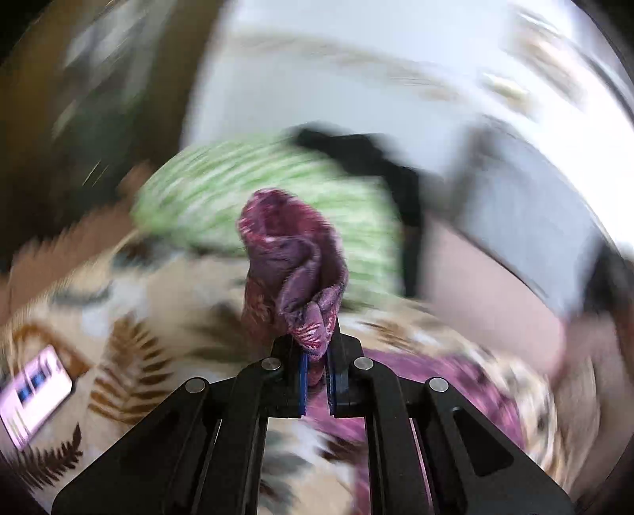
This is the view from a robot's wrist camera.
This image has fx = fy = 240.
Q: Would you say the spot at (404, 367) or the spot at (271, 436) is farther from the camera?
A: spot at (404, 367)
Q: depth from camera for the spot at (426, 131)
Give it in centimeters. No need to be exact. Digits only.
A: 62
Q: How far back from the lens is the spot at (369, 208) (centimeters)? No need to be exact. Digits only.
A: 44
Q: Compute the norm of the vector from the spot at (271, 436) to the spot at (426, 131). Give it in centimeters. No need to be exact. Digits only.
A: 82
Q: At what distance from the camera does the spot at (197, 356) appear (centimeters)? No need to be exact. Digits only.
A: 27
